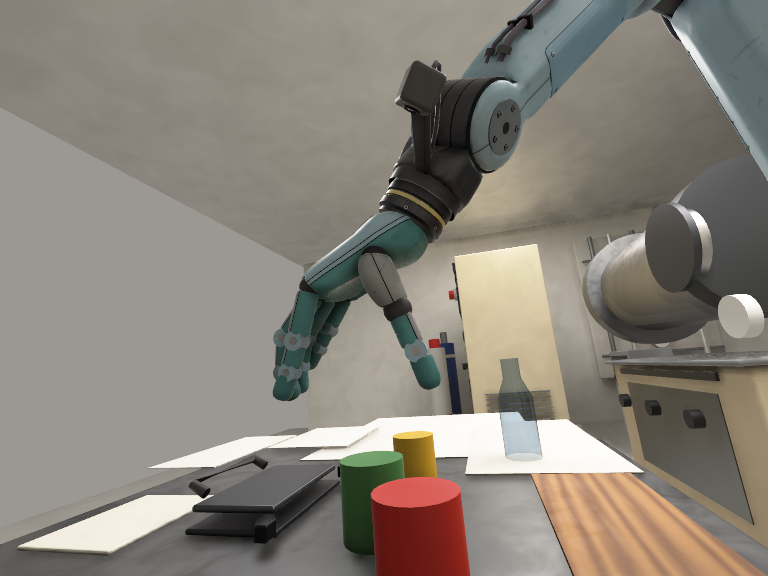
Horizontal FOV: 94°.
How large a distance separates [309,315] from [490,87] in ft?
0.730

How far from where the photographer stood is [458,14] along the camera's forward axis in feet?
7.060

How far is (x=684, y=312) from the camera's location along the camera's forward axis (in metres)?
2.043

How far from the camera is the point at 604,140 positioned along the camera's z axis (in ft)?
11.645

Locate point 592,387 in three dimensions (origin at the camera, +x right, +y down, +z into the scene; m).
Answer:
(2.938, 1.402, 5.045)

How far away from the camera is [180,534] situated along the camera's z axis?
49.1 centimetres

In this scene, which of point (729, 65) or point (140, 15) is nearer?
point (729, 65)

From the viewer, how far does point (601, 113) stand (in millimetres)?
3146

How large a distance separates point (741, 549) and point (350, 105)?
10.002 feet

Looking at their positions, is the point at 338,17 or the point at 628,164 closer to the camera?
the point at 338,17

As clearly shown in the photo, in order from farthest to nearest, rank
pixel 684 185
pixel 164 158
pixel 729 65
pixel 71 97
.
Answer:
pixel 684 185 → pixel 164 158 → pixel 71 97 → pixel 729 65

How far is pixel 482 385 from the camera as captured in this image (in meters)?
3.581

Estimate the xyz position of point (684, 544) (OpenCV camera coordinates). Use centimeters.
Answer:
(29.7, 25.3, 35.4)

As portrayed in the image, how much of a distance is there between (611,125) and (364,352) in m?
4.466

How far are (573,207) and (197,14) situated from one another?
15.965ft

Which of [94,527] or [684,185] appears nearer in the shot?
[94,527]

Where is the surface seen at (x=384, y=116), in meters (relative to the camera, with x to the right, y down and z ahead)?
(0.004, -1.420, 2.965)

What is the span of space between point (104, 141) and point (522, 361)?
4.215 metres

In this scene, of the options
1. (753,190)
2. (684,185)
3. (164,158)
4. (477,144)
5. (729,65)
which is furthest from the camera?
(684,185)

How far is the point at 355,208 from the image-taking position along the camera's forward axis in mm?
4580

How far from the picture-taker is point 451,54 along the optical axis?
242.5 cm

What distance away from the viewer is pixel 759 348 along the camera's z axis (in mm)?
4638

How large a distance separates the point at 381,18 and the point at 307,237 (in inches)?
140.23
